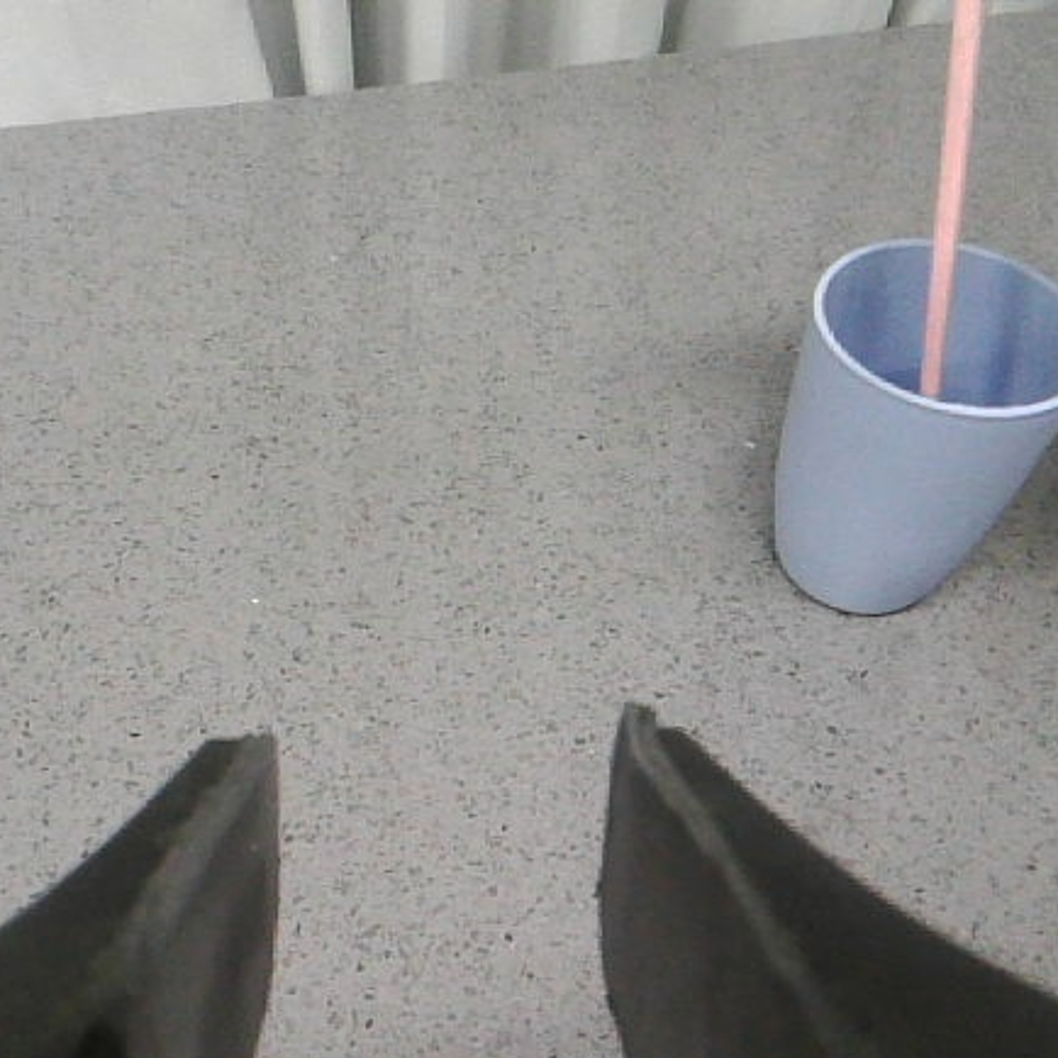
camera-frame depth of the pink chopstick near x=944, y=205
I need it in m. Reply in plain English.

From the viewpoint of this photo, the pink chopstick near x=944, y=205 is 0.325 metres away.

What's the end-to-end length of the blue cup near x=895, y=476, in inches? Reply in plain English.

A ruler laid along the blue cup near x=895, y=476 would read about 4.6 inches.

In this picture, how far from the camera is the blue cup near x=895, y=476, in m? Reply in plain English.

In this image, the depth of the blue cup near x=895, y=476 is roughly 0.339 metres.

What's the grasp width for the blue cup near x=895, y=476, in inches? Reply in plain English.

The blue cup near x=895, y=476 is roughly 2.9 inches across.

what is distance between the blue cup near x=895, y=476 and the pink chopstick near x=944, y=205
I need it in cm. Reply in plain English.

The blue cup near x=895, y=476 and the pink chopstick near x=944, y=205 sit about 7.4 centimetres from each other.

